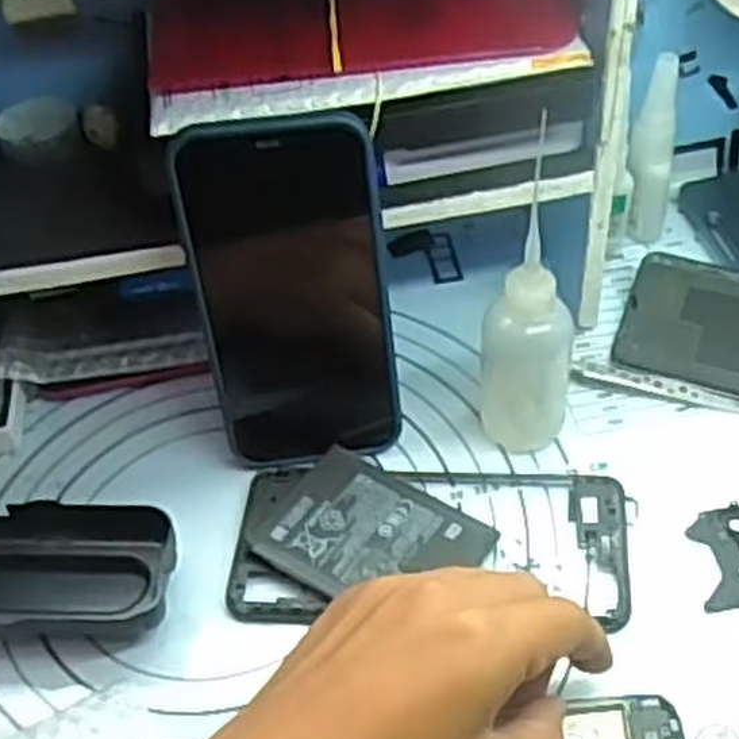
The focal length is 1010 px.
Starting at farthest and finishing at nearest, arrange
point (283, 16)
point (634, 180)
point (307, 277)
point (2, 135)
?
point (307, 277) > point (634, 180) > point (2, 135) > point (283, 16)

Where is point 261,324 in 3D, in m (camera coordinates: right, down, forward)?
(-0.058, -0.024, 0.569)

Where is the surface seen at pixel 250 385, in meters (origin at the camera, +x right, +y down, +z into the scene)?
(-0.066, 0.010, 0.578)

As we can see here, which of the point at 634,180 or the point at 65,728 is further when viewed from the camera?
the point at 634,180

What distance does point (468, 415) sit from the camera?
46.3cm

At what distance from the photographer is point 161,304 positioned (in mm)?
491

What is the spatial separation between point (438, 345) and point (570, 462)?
0.313 ft

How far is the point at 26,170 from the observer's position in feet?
1.468

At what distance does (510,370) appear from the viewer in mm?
415

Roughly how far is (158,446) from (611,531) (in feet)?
0.671

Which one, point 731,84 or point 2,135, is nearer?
point 2,135

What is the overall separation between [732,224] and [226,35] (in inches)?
10.99

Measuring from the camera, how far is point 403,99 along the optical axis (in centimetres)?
39.0

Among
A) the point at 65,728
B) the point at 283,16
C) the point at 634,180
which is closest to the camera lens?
the point at 65,728

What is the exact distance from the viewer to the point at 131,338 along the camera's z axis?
0.485 meters

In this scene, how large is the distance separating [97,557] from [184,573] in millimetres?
35

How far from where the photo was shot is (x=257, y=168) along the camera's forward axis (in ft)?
1.805

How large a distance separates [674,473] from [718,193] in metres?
0.195

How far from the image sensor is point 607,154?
41.9 cm

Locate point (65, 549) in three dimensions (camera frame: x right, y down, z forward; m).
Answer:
(-0.122, 0.073, 0.419)

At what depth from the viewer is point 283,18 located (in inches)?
16.05

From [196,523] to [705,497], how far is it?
21.8 cm
